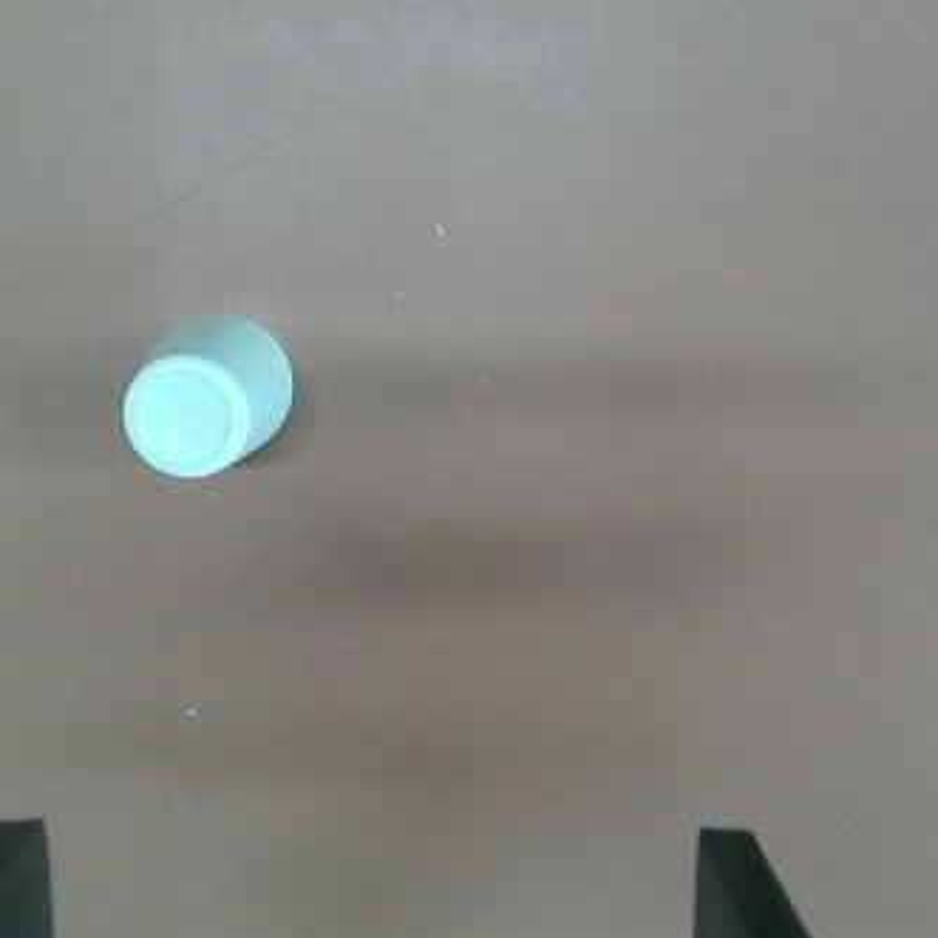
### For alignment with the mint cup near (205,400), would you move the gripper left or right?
Left, judging by the image.

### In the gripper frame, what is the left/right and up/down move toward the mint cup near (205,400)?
It's 9.7 centimeters left and 4.6 centimeters up.

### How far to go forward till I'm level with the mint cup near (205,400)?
Approx. 32.5 centimeters.

